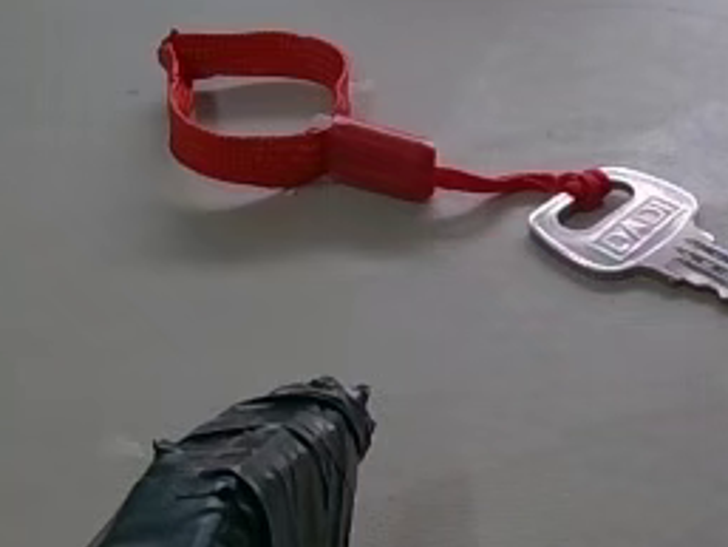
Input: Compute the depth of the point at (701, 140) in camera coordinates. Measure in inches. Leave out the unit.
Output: 8.0
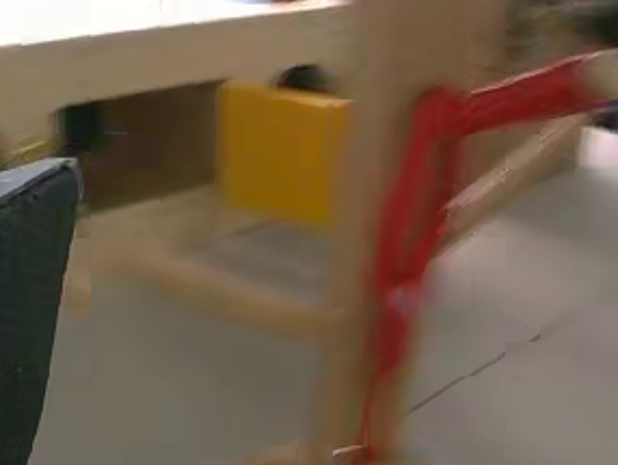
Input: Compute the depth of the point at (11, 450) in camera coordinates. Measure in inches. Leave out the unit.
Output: 3.2
